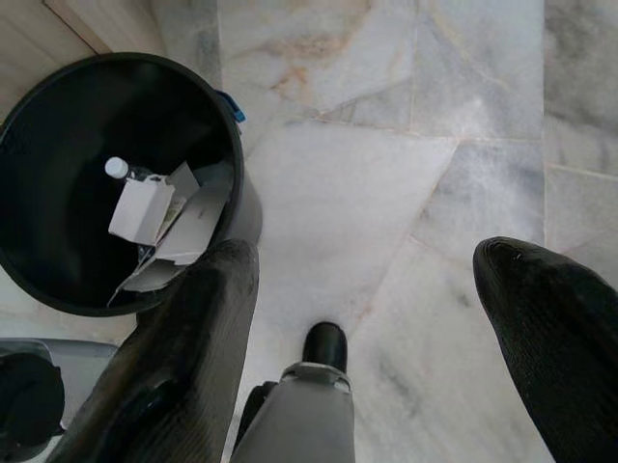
Calculate the distance from pixel [556, 422] to the bin at [77, 125]. Measure in cm. Roughly is fine. Reply in plain English.
=> It's about 60 cm.
How far is it from pixel [371, 40] over to pixel [449, 262], in cm? Roughly is fine. Reply in plain English.
=> That's roughly 41 cm.
how far is pixel [518, 379] from pixel [585, 184] in real life
Measure in cm. Roughly is fine. Reply in plain English.
=> Best guess: 73 cm.
quick q: pixel [449, 262] under 120 cm from the cam? Return a boolean.
=> true
Not the pixel distance, the real one: how far is pixel [484, 103] from pixel [210, 24], in cm? Roughly is fine. Reply in plain English.
=> It comes to 51 cm.
how far away is pixel [556, 422] from the camera in this shot
Measure in cm. Roughly is fine. Reply in plain English.
=> Looks like 7 cm.
How far away from the viewer does the bin at [77, 125] sit, in cm? Roughly is fine. Reply in plain English.
=> Depth: 53 cm.
Could you estimate how far pixel [371, 40] is from the camera, in cm? Roughly is fine. Reply in plain English.
=> Depth: 70 cm.
